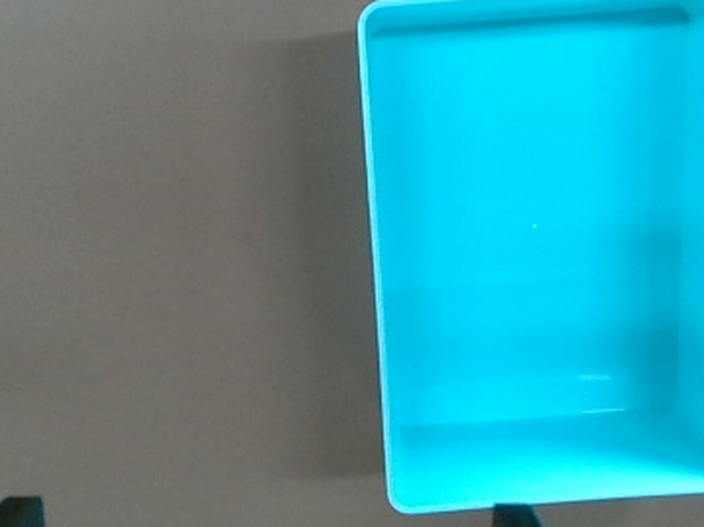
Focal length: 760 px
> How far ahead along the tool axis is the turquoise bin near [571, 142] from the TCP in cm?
38.8
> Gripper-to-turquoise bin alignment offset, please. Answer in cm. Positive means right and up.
[19.0, 8.4]
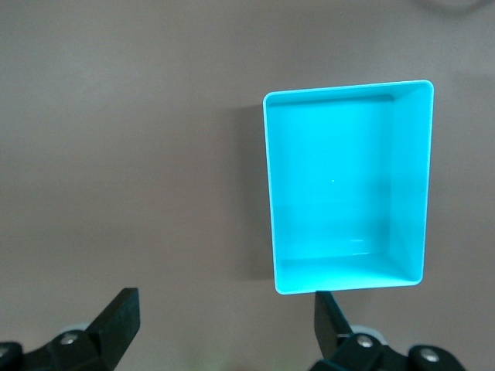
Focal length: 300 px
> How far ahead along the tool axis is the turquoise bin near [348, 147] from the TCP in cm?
38.6
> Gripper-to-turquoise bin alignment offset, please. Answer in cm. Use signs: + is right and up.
[19.3, 8.7]
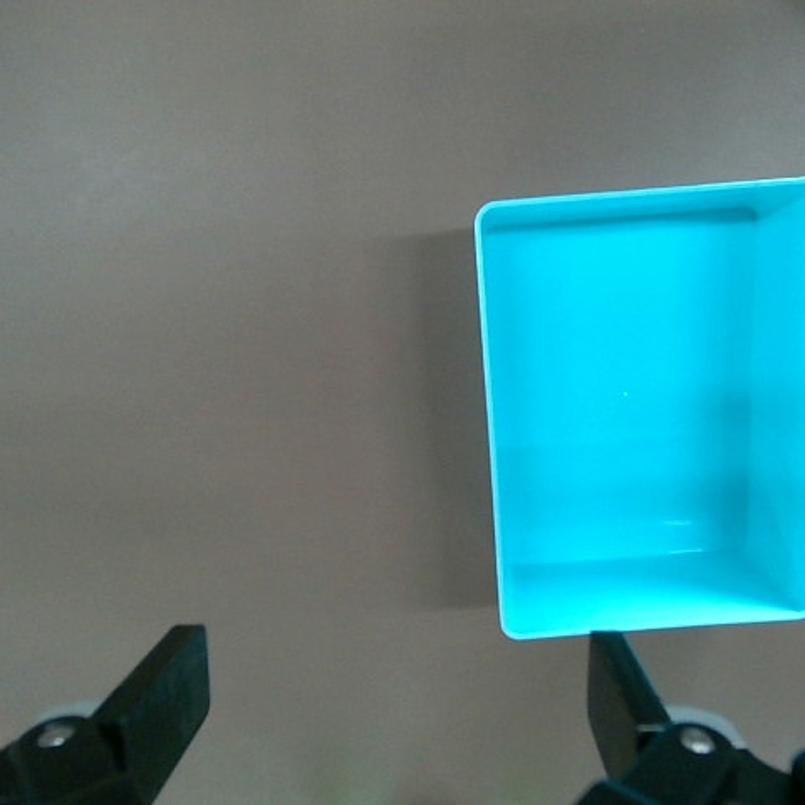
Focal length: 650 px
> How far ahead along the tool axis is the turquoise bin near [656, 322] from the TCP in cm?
38.8
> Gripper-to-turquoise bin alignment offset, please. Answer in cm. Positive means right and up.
[19.0, 8.4]
